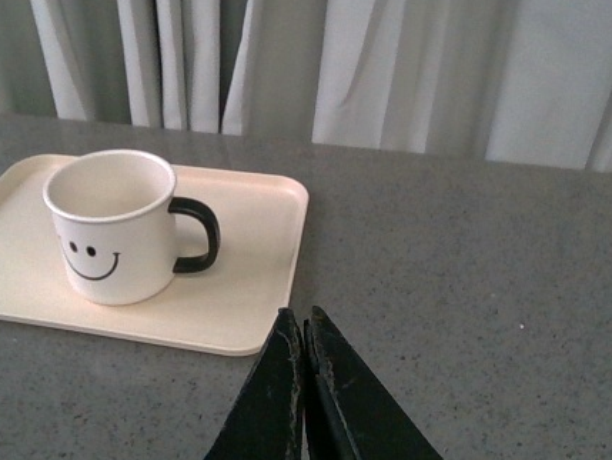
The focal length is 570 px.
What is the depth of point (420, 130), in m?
0.618
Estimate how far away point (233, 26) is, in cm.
60.3
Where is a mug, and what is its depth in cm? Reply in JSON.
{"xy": [110, 200], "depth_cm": 46.7}
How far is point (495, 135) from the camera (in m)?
0.604
